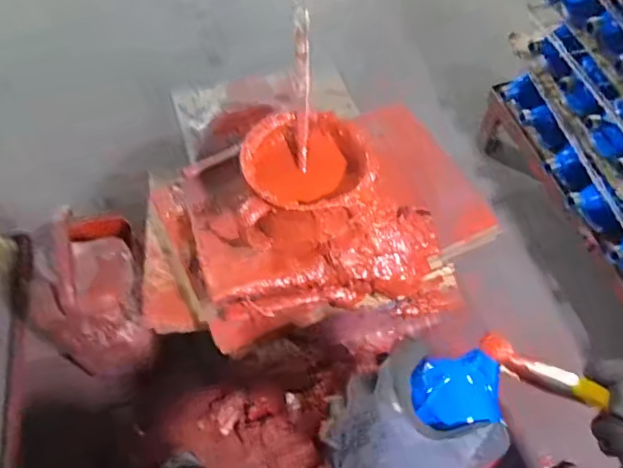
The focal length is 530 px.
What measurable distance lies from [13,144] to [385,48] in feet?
3.062

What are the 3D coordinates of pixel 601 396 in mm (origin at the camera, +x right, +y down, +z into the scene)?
(193, 108, 348)

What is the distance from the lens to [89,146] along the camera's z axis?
144.1 centimetres

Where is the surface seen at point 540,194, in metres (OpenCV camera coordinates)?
(0.524, -0.091, 1.224)

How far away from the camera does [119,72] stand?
59.13 inches

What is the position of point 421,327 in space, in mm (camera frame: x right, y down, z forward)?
(188, 160, 904)

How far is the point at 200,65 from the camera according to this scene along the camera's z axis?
4.797 ft

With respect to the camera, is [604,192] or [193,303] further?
[604,192]

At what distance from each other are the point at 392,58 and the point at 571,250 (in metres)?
0.638

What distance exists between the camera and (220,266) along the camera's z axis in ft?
2.075

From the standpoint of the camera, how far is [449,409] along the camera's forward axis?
0.394 metres

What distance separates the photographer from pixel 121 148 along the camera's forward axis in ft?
4.965

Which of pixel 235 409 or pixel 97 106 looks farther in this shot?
pixel 97 106

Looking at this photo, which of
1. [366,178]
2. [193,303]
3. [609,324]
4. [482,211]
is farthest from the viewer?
[609,324]

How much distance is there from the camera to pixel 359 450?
14.25 inches

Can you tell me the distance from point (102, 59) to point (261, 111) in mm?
598

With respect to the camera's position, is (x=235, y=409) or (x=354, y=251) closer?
(x=354, y=251)

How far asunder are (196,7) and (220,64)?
0.330 m

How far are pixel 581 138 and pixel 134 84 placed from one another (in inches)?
46.13

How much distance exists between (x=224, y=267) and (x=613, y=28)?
652 millimetres

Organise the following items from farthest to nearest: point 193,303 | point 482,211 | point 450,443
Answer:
point 482,211 > point 193,303 > point 450,443

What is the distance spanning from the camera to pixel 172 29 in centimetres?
159.4

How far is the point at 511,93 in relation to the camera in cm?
103.1
